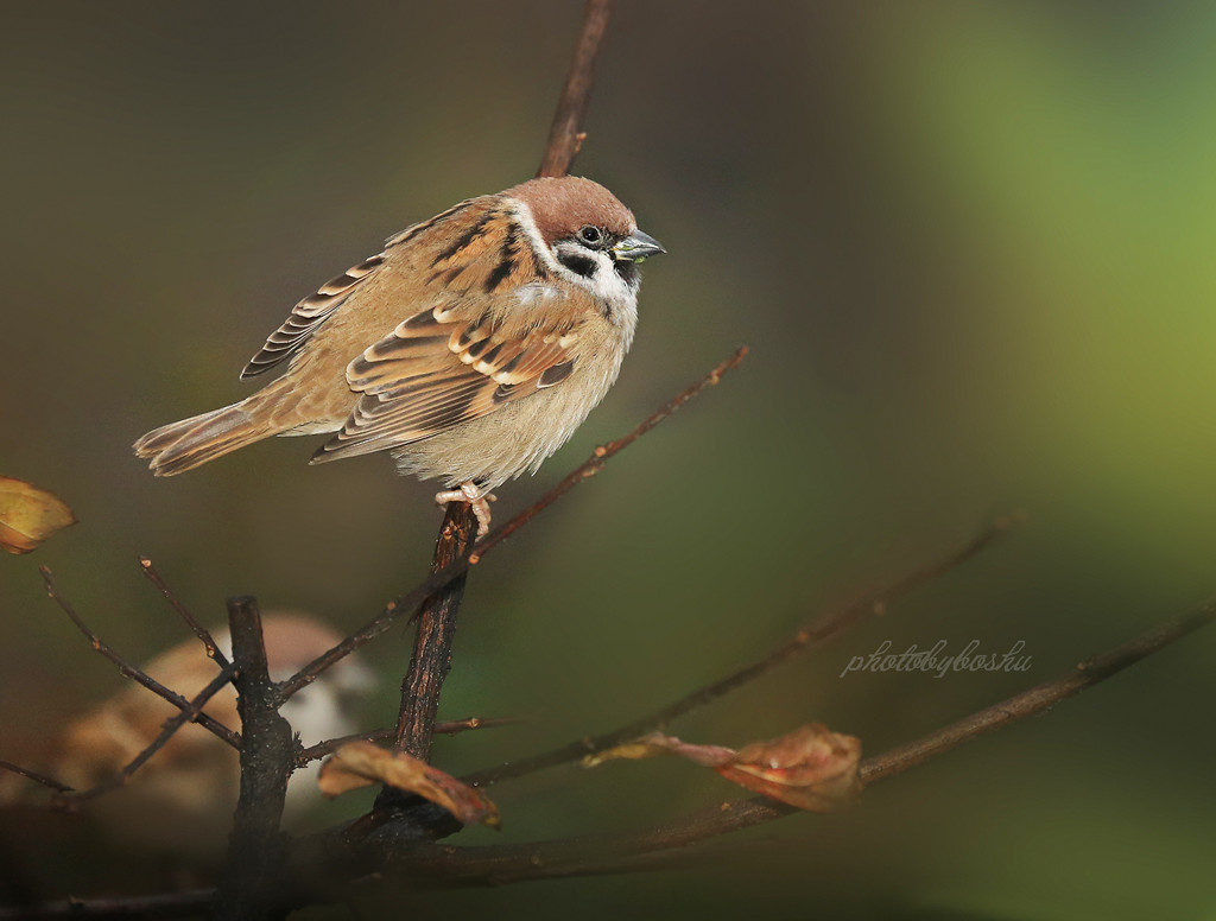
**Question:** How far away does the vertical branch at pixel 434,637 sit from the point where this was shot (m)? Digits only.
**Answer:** 0.413

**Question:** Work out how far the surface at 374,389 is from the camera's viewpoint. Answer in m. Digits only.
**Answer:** 0.484

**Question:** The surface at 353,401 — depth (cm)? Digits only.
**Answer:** 48.8

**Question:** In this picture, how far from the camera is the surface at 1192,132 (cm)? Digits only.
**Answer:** 44.6

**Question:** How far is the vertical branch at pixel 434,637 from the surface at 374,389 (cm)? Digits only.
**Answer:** 9.8

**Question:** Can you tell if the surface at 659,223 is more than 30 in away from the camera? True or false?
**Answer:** false

